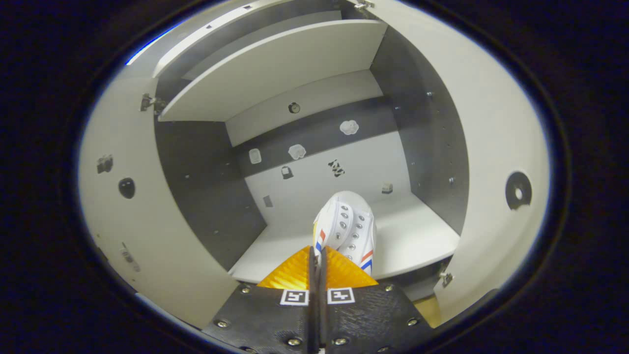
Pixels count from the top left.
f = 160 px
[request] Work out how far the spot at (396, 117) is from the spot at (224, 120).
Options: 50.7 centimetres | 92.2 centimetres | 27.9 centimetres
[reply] 50.7 centimetres
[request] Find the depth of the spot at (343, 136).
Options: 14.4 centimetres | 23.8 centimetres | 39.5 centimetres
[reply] 39.5 centimetres
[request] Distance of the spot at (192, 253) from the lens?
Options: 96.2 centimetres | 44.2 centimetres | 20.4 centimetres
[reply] 20.4 centimetres
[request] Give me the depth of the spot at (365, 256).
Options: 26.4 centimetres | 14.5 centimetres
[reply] 14.5 centimetres
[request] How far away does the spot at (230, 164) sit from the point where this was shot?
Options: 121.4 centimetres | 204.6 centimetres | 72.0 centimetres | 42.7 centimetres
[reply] 42.7 centimetres
